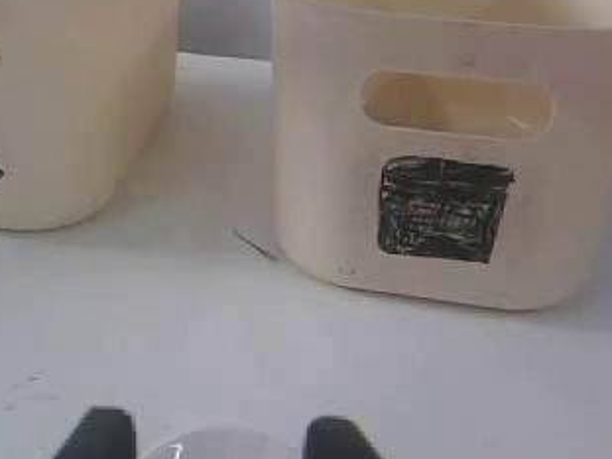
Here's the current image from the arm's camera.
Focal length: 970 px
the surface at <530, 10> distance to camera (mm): 622
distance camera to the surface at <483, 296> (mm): 467
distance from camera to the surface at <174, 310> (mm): 462
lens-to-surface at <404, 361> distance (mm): 439
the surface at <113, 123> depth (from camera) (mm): 514
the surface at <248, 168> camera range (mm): 593
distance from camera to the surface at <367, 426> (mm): 401
